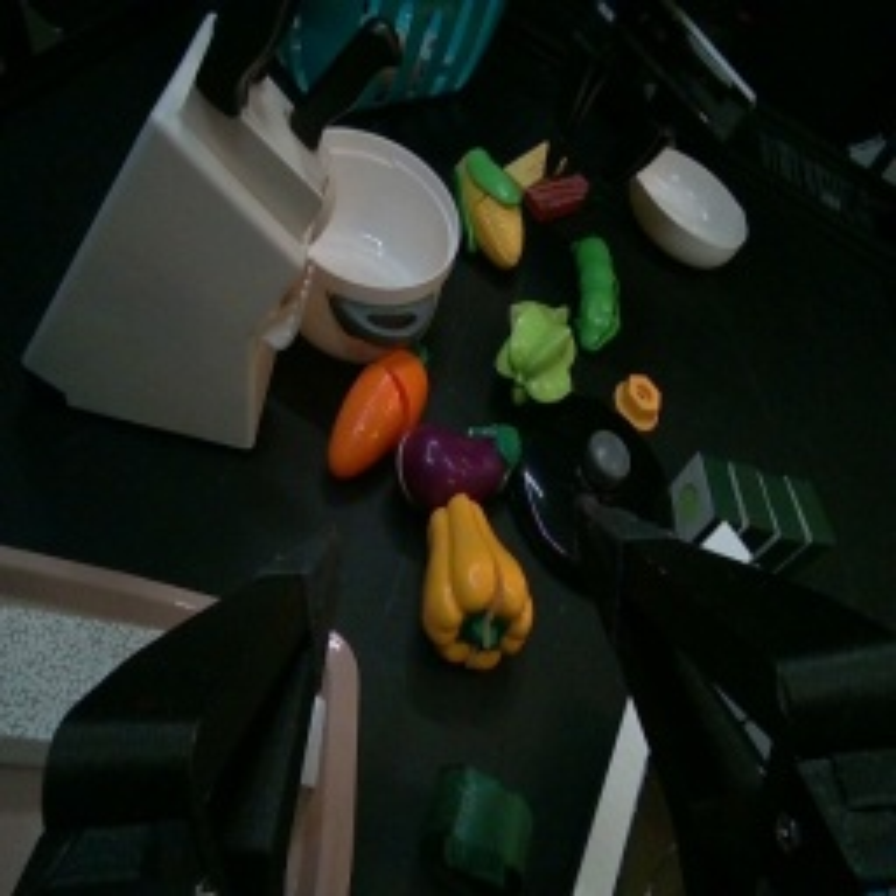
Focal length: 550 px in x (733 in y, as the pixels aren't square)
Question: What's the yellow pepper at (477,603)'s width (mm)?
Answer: 46 mm

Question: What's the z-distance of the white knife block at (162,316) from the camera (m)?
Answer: 0.234 m

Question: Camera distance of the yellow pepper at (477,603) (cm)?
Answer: 23.9 cm

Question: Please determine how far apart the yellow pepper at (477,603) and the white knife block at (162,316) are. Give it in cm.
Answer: 16.4 cm

